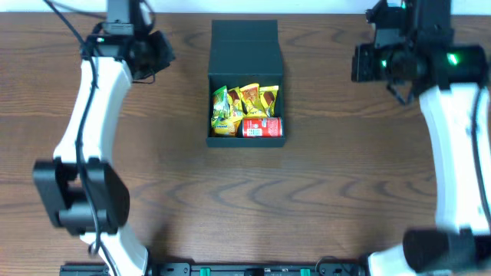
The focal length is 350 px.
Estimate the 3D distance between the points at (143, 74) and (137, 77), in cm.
1.4
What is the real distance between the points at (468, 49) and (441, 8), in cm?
7.8
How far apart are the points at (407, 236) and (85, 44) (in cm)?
56.1
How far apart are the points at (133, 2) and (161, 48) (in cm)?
11.9
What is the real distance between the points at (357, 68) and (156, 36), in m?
0.404
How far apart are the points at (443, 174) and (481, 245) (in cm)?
10.9
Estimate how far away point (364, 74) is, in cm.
60.8
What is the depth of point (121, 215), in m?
0.500
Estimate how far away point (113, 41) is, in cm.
55.8
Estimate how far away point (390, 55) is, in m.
0.562
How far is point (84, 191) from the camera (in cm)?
48.8
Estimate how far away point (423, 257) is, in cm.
44.7
